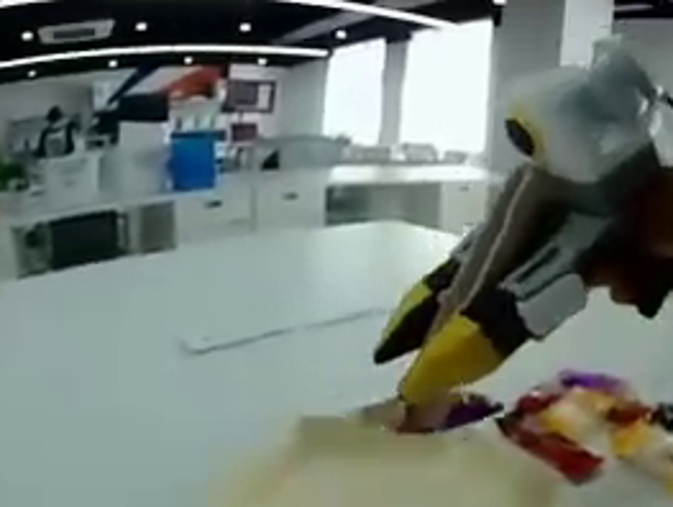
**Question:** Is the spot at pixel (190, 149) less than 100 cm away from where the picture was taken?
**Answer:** no

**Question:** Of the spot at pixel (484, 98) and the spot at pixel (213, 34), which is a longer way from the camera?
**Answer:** the spot at pixel (213, 34)

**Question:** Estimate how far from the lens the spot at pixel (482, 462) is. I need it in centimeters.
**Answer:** 35.0 cm

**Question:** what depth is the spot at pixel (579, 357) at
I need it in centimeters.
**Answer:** 57.0 cm

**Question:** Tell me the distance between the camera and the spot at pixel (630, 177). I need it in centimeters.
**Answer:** 24.0 cm

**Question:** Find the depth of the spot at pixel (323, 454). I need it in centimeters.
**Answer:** 38.0 cm

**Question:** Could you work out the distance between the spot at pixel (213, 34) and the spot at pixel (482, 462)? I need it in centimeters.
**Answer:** 724.2 cm

